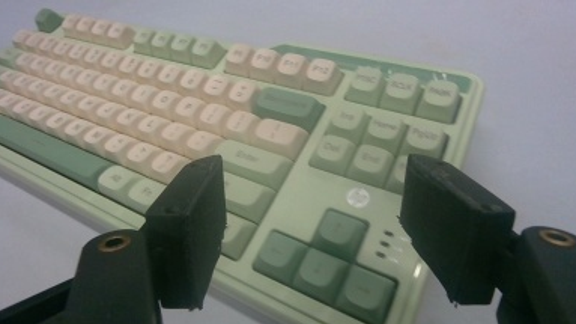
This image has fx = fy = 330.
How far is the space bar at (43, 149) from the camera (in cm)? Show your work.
True span ~ 1.7 cm
Edges: (39, 161), (50, 136)
Span in pixels = sqrt((50 - 39)**2 + (161 - 136)**2) = 27 px
Distance from the camera = focal length * true span / span in pixels = 330 * 1.7 / 27 = 20.8 cm
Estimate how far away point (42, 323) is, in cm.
6.1
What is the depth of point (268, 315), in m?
0.14
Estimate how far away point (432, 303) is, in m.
0.14
